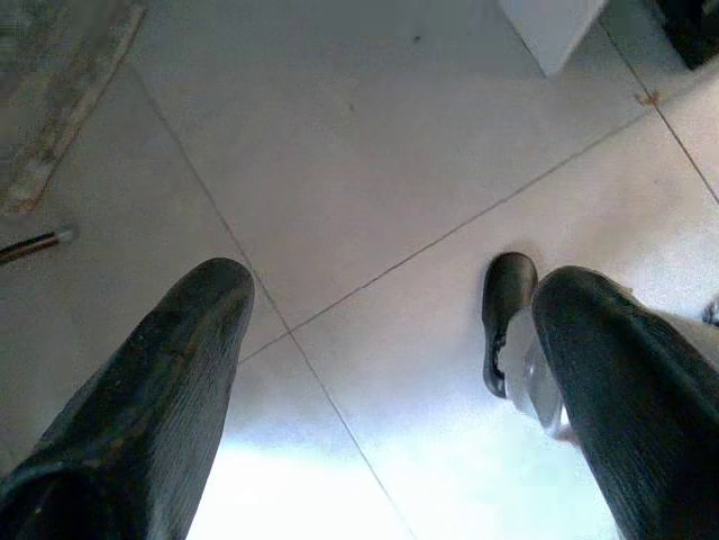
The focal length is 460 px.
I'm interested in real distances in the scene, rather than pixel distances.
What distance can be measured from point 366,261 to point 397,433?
25.1cm

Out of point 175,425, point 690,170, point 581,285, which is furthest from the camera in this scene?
point 690,170

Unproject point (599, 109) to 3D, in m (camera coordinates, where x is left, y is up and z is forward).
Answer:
(-0.298, 0.204, 0.569)

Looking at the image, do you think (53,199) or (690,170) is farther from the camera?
(53,199)

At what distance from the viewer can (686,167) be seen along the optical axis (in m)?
0.557

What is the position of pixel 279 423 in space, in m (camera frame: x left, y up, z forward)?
(0.124, -0.229, 0.702)

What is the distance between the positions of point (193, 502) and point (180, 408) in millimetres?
22

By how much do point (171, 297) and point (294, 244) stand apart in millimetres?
583

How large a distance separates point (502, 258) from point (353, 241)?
0.202 m

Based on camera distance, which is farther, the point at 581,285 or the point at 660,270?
the point at 660,270

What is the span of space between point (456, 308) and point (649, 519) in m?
0.563

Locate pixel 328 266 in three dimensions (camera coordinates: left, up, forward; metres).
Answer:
(0.045, 0.010, 0.654)

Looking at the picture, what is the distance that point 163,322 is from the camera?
0.074m

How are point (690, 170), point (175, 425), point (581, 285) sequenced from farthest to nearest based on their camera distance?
point (690, 170)
point (581, 285)
point (175, 425)

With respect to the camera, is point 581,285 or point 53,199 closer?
point 581,285

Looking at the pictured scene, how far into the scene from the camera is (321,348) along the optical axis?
2.205 ft

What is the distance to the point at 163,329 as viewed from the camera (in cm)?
7.2

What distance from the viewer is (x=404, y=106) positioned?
612 millimetres

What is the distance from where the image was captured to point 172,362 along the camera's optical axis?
2.57 inches

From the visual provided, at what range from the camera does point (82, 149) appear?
2.427 ft

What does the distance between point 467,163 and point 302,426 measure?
448 millimetres

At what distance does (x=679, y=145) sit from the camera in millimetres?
558

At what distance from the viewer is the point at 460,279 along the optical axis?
2.028 feet
